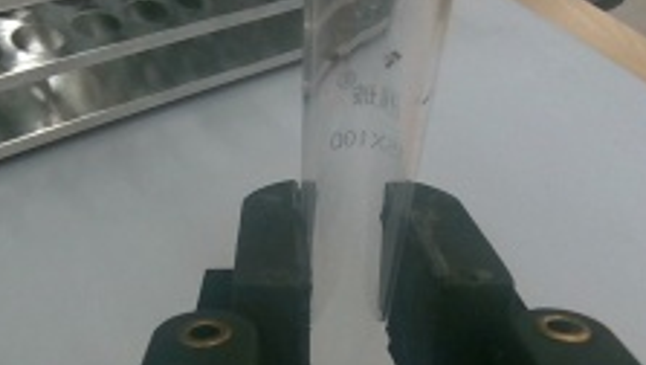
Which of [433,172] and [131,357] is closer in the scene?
[131,357]

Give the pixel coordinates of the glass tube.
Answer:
(369, 114)

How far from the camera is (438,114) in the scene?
12.76 inches

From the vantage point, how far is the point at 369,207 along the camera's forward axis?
8.0cm

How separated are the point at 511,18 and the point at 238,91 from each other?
200 millimetres

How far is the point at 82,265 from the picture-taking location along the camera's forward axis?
218 mm

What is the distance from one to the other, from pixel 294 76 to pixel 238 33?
4.1 cm

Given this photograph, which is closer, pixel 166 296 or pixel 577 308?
pixel 166 296

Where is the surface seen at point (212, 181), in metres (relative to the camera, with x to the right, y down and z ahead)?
(-0.046, 0.000, 0.260)

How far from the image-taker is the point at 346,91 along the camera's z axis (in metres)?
0.072

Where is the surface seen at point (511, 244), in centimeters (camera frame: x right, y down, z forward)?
(7.9, 2.7, 26.8)

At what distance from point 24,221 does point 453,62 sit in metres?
0.240

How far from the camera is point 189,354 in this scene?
0.221 ft

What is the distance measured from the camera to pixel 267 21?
301 mm

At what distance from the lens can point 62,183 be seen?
243 millimetres

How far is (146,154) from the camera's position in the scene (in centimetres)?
26.3

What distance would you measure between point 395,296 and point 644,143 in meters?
0.299
